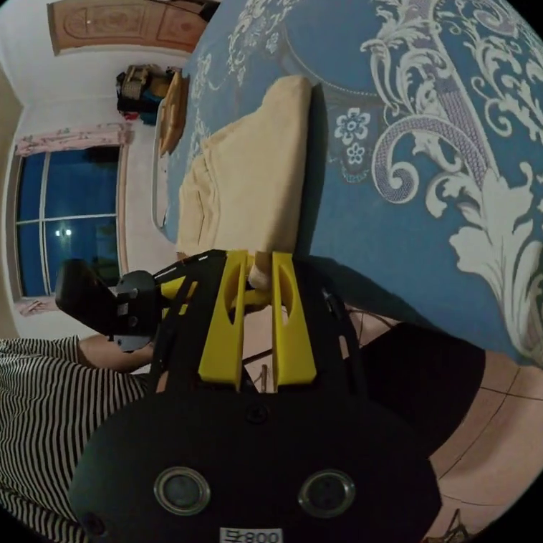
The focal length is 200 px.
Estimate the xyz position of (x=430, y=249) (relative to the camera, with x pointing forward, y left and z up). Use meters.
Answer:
(0.120, -0.116, 0.014)

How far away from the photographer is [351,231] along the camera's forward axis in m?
0.17

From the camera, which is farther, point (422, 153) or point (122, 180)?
point (122, 180)

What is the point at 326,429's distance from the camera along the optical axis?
0.04m

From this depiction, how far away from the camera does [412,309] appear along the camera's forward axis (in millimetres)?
134

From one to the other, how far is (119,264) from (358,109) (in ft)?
12.72

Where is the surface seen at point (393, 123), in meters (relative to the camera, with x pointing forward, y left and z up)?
(0.123, -0.104, 0.120)

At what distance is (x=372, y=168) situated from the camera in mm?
149

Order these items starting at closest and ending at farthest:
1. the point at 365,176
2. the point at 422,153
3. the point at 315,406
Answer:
the point at 315,406 → the point at 422,153 → the point at 365,176

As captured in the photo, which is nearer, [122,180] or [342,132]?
[342,132]

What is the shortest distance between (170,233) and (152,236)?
2436mm

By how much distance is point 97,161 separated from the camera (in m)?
2.32

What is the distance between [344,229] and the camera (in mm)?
181

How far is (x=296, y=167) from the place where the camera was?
0.19 m

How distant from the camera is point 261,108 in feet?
0.76

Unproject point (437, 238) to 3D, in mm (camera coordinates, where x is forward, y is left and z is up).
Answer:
(115, -119, 21)

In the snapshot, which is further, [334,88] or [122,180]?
[122,180]

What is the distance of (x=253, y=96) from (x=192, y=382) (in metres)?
0.42

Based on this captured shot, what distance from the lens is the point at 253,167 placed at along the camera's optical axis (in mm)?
283

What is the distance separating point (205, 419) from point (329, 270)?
0.18 m

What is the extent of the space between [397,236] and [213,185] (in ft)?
1.23

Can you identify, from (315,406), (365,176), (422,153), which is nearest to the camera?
(315,406)

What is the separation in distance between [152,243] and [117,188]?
117.2cm
